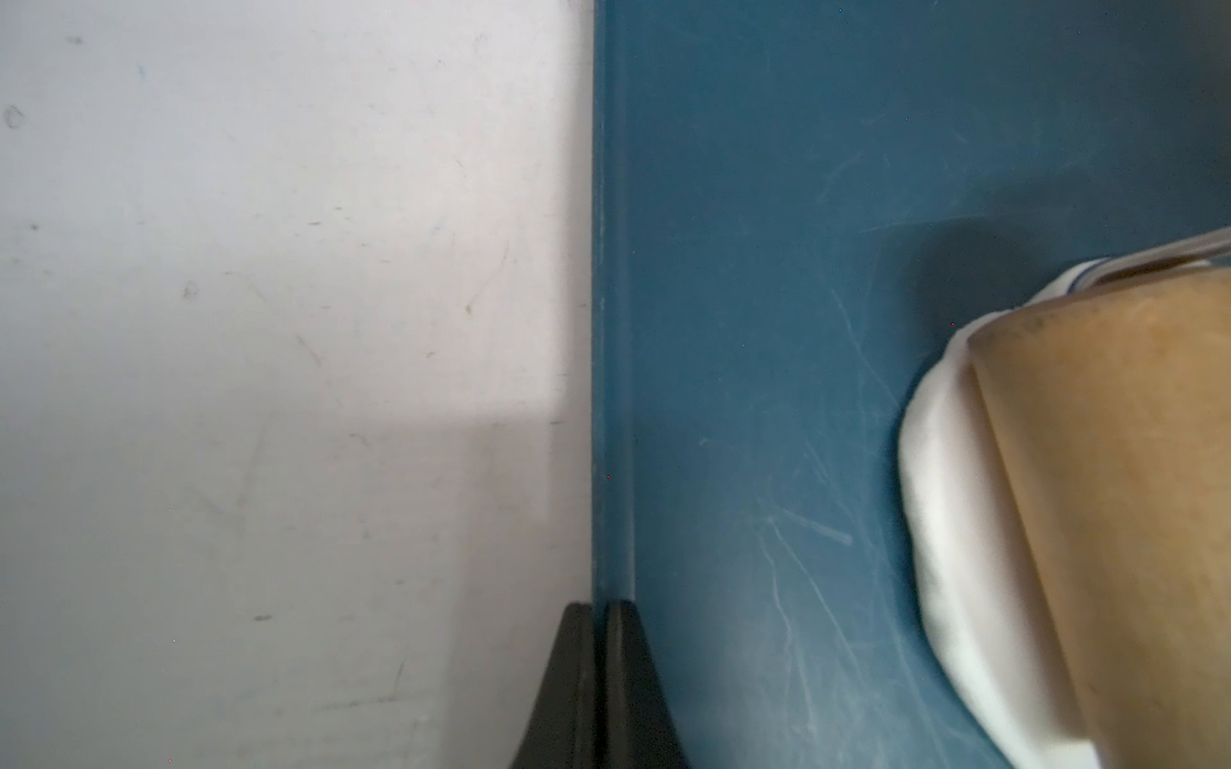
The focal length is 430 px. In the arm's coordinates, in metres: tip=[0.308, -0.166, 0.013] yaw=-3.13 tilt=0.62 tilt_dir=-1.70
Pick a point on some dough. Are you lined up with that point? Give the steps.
Dough: pixel (946, 532)
Spot straight below the gripper: (608, 620)
Gap right in the picture ≈ 0.072 m
Gap up in the picture ≈ 0.018 m
Picture right, in the arm's axes = (cos(yaw), sin(yaw)) = (cos(-3.13), sin(-3.13)) = (-1.000, -0.012)
Picture up, in the arm's axes = (-sin(yaw), cos(yaw)) = (0.012, -1.000)
Move = gap right × picture right + gap up × picture up = 0.072 × (-1.000, -0.012) + 0.018 × (0.012, -1.000) = (-0.072, -0.019) m
Target = tip + move = (0.308, -0.166) + (-0.072, -0.019) = (0.236, -0.185) m
Distance to move = √((-0.072)² + (-0.019)²) = 0.074 m
Lined up (within 0.02 m)? 0.074 ≥ 0.02, so no
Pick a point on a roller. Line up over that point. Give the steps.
Roller: pixel (1119, 500)
Spot straight below the gripper: (608, 620)
Gap right in the picture ≈ 0.084 m
Gap up in the picture ≈ 0.026 m
Picture right, in the arm's axes = (cos(yaw), sin(yaw)) = (cos(-3.13), sin(-3.13)) = (-1.000, -0.012)
Picture up, in the arm's axes = (-sin(yaw), cos(yaw)) = (0.012, -1.000)
Move = gap right × picture right + gap up × picture up = 0.084 × (-1.000, -0.012) + 0.026 × (0.012, -1.000) = (-0.084, -0.027) m
Target = tip + move = (0.308, -0.166) + (-0.084, -0.027) = (0.224, -0.193) m
Distance to move = √((-0.084)² + (-0.027)²) = 0.088 m
Already lined up (within 0.02 m)? 0.088 ≥ 0.02, so no
